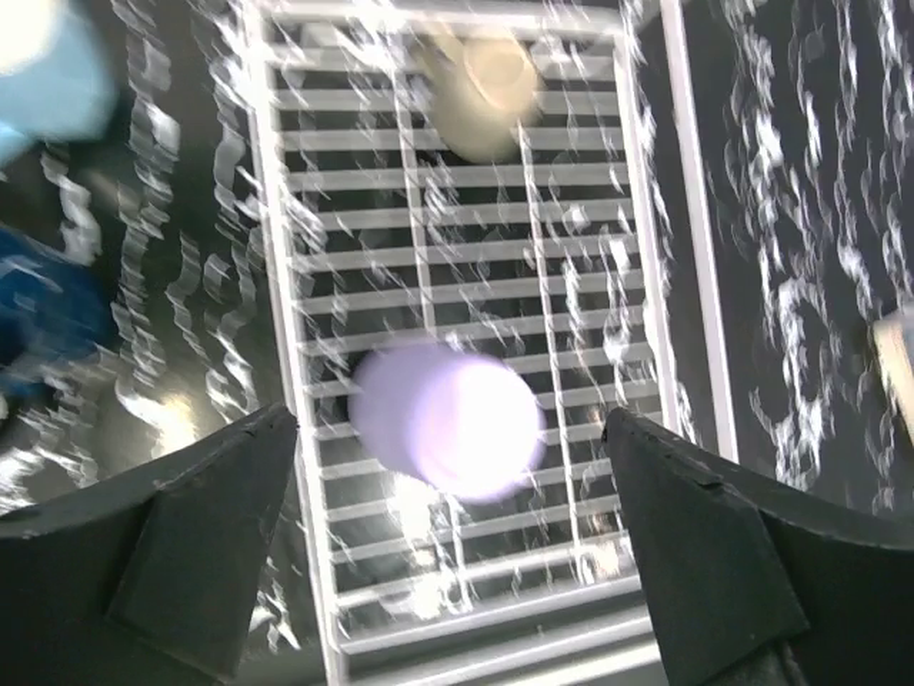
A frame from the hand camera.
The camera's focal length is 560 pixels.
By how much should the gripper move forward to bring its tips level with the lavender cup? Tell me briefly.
Estimated 5 cm.
